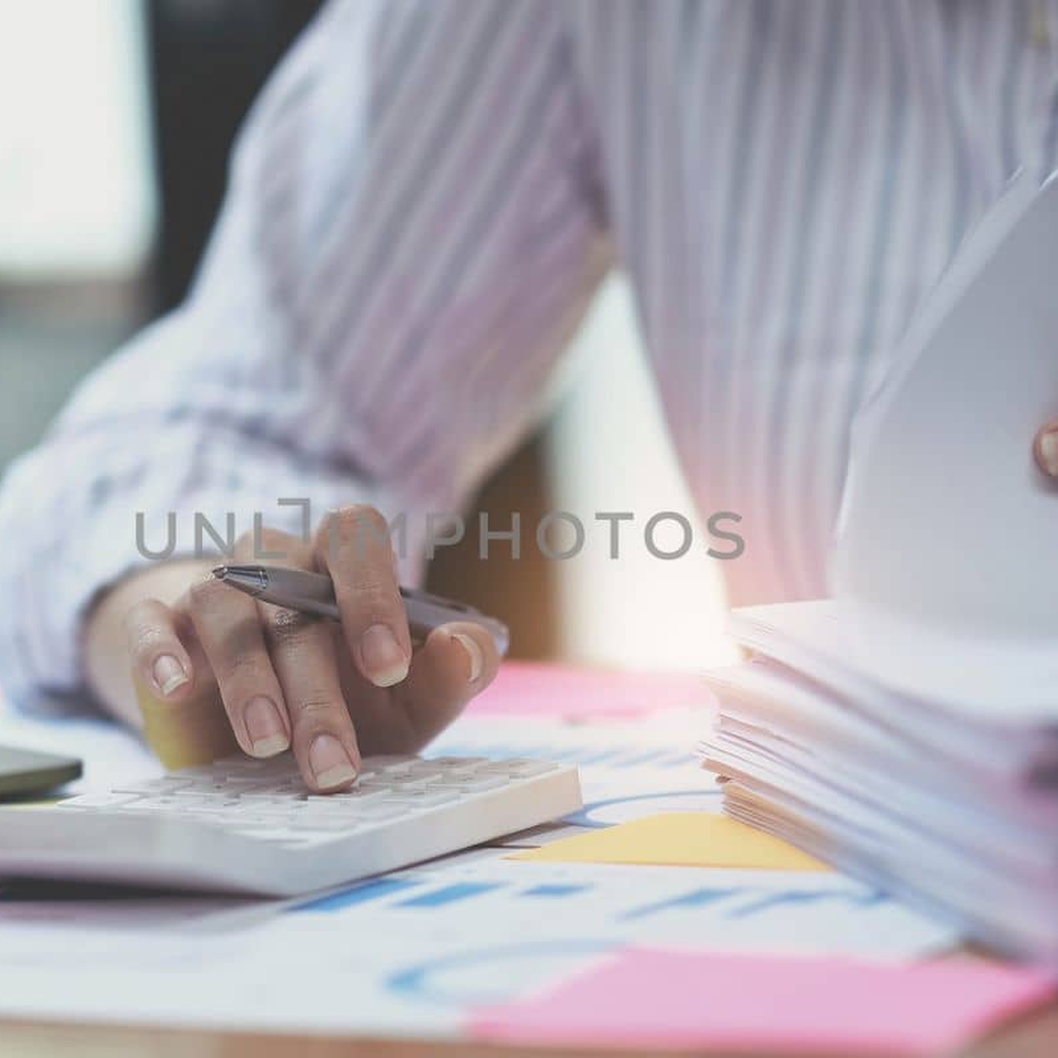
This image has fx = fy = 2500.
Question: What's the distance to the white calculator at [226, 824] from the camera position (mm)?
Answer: Roughly 582 millimeters from the viewpoint.

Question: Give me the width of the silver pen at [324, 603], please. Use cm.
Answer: Somewhere near 1.1 centimeters.

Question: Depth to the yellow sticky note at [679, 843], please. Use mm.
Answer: 597 millimeters or so.

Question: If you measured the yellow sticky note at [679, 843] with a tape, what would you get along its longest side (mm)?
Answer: About 76 millimeters, I think.

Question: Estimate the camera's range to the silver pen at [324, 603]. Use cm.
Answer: The camera is 65.5 centimeters from the silver pen at [324, 603].

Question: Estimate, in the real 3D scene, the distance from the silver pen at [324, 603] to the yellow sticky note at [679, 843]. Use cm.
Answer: It comes to 11.8 centimeters.

